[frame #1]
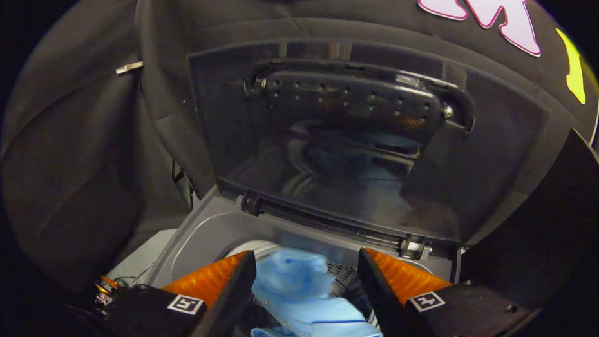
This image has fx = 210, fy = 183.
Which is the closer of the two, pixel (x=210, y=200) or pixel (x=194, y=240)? Measured from the camera, the closer of pixel (x=210, y=200) and pixel (x=194, y=240) is pixel (x=194, y=240).
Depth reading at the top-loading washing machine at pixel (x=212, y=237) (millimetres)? Seen from the camera, the top-loading washing machine at pixel (x=212, y=237) lies at a depth of 280 millimetres.
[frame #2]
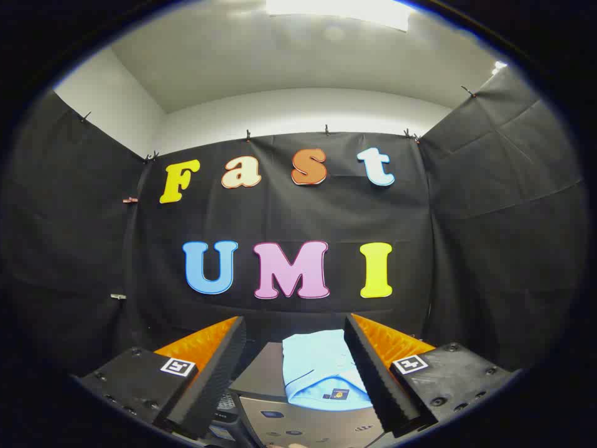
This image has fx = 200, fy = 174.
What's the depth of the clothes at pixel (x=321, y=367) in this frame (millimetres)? From the viewpoint of this photo, the clothes at pixel (x=321, y=367) are 331 millimetres away.
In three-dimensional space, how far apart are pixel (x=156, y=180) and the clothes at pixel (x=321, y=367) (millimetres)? From pixel (x=156, y=180) to the clothes at pixel (x=321, y=367) it is 1514 millimetres.
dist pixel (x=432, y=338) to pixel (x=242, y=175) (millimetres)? The 3D distance between pixel (x=432, y=338) and pixel (x=242, y=175) comes to 1440 millimetres.
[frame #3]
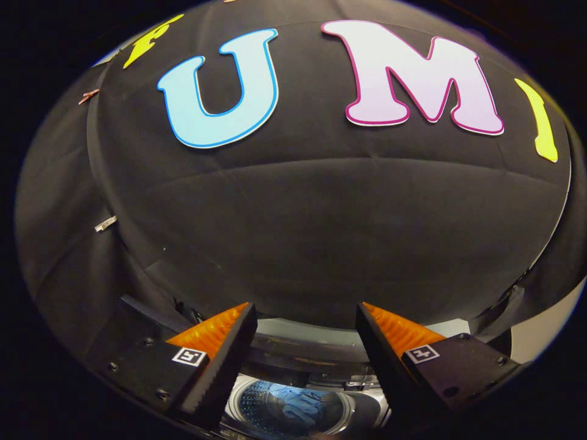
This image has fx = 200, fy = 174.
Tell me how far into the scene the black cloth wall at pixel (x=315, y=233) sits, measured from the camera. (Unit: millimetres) The distance between the lens and the black cloth wall at pixel (x=315, y=233) is 447 millimetres.
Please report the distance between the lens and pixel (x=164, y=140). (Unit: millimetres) Pixel (x=164, y=140) appears at a camera distance of 397 millimetres.
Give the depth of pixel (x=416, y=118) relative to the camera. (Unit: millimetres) Pixel (x=416, y=118) is at a depth of 263 millimetres.
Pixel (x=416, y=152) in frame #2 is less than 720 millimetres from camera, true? No.
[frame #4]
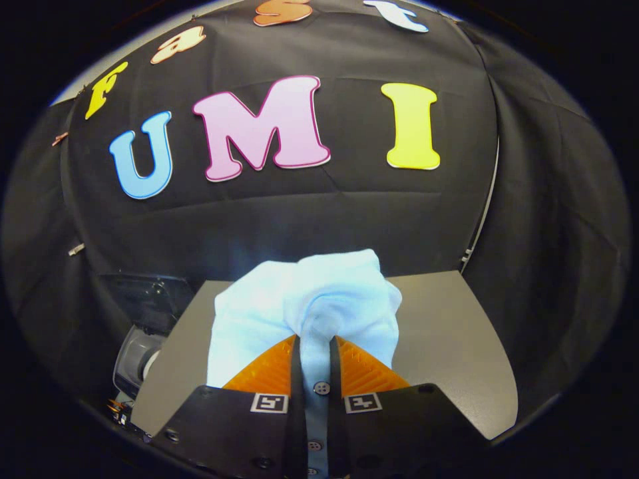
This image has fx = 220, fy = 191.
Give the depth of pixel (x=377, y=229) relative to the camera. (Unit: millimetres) In camera coordinates, pixel (x=377, y=229) has a depth of 603 millimetres.
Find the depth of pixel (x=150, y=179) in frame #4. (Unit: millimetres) The image puts pixel (x=150, y=179) in frame #4 at a depth of 528 millimetres.
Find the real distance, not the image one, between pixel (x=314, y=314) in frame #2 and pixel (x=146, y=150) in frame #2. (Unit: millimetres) From pixel (x=314, y=314) in frame #2 to pixel (x=146, y=150) in frame #2 it is 2728 millimetres.
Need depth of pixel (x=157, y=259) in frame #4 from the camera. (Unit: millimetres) The depth at pixel (x=157, y=259) in frame #4 is 678 millimetres.
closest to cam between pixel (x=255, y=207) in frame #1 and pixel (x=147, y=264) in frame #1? Between pixel (x=255, y=207) in frame #1 and pixel (x=147, y=264) in frame #1, the one that comes first in depth is pixel (x=255, y=207) in frame #1.
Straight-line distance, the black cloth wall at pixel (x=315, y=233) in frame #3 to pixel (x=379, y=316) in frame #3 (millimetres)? Taking depth into account, the black cloth wall at pixel (x=315, y=233) in frame #3 and pixel (x=379, y=316) in frame #3 are 335 millimetres apart.
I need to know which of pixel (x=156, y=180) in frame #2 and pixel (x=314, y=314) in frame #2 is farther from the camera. Seen from the camera, of pixel (x=156, y=180) in frame #2 and pixel (x=314, y=314) in frame #2 the further one is pixel (x=156, y=180) in frame #2.
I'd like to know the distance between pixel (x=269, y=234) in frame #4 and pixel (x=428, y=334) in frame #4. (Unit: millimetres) Taking depth into account, pixel (x=269, y=234) in frame #4 and pixel (x=428, y=334) in frame #4 are 533 millimetres apart.
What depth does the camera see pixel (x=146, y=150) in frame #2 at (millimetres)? The camera sees pixel (x=146, y=150) in frame #2 at a depth of 1873 millimetres.
